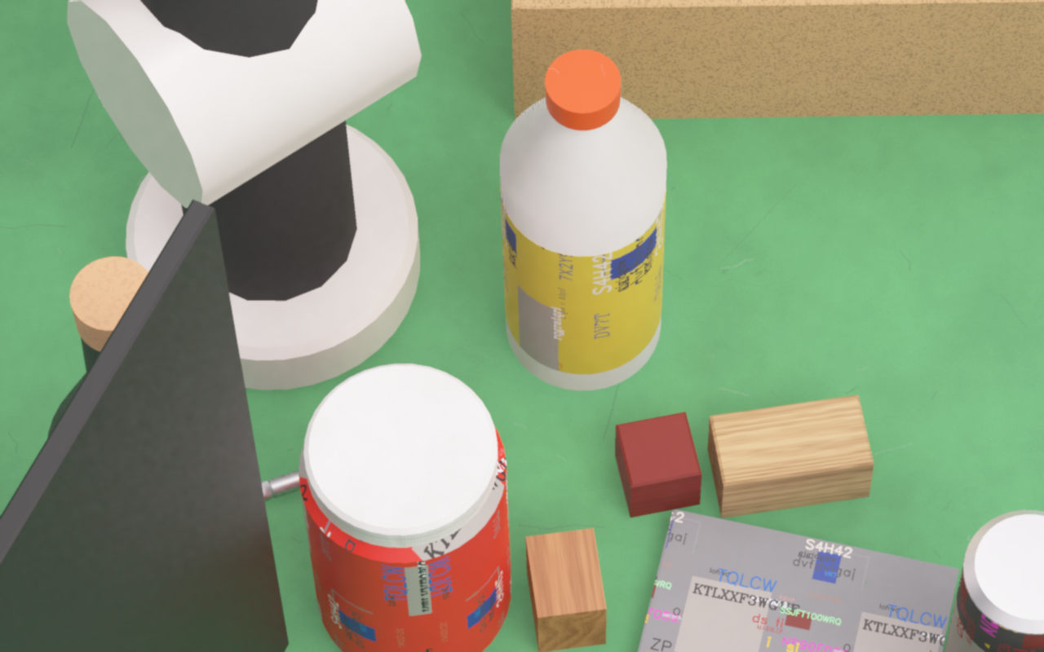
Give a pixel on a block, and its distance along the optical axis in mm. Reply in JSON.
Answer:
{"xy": [566, 590], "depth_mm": 1528}

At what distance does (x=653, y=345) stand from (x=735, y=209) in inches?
3.24

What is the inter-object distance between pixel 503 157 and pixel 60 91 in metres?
0.28

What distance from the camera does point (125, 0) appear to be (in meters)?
1.44

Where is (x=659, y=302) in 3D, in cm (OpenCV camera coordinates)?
(6.0, -1.0, 159.5)

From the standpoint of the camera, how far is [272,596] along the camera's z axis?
1.42m

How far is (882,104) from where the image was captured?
5.484 ft

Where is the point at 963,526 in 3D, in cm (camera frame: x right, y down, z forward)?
(18.9, 8.6, 157.8)

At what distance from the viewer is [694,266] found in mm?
1643

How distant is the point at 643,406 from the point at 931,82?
0.659 ft

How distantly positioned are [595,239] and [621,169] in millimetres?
33

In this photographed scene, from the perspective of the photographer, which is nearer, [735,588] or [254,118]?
[254,118]

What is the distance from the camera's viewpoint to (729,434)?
1564 millimetres

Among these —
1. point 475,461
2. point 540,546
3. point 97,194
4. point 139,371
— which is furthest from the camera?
point 97,194

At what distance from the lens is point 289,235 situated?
1.55m

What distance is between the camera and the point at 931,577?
1.55 meters

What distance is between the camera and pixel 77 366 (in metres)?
1.62

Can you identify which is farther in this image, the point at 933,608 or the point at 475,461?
the point at 933,608
